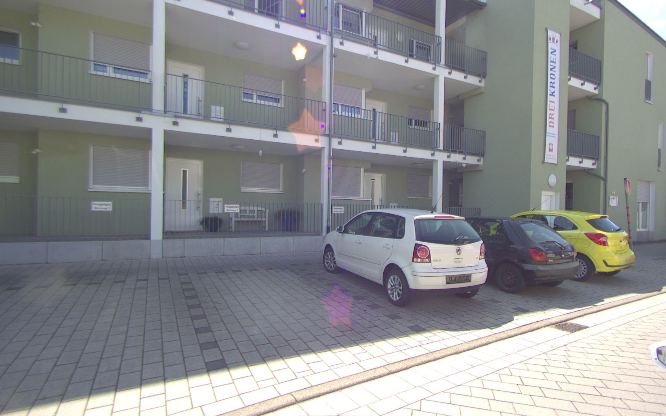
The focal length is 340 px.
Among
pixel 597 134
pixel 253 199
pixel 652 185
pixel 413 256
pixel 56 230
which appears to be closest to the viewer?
pixel 413 256

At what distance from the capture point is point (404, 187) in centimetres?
1515

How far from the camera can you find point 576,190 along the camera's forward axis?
1508 cm

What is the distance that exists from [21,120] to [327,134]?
7.82m

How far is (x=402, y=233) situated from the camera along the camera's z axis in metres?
5.28

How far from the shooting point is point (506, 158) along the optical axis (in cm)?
1294

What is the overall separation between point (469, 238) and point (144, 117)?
7.79m

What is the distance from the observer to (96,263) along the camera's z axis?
24.6 feet

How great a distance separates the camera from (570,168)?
15311mm

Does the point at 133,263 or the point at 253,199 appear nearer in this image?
the point at 133,263

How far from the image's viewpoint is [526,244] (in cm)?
619

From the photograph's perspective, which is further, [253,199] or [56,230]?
[253,199]

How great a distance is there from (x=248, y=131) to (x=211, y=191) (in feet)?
9.51

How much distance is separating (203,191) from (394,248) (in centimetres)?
792

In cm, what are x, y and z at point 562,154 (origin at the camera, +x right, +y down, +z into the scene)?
(878, -209, 1323)

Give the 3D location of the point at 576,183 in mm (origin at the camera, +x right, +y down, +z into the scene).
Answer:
(10652, -1129, 15095)

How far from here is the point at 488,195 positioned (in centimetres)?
1360

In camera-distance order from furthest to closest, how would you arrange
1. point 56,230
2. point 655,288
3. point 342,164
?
point 342,164 > point 56,230 > point 655,288

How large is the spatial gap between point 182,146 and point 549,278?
10.5 metres

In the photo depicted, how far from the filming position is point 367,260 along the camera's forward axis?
6010mm

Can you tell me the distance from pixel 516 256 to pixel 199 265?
20.7 feet

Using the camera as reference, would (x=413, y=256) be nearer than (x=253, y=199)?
Yes

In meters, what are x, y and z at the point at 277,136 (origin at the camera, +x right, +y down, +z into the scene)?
(-1.67, -2.07, 9.87)
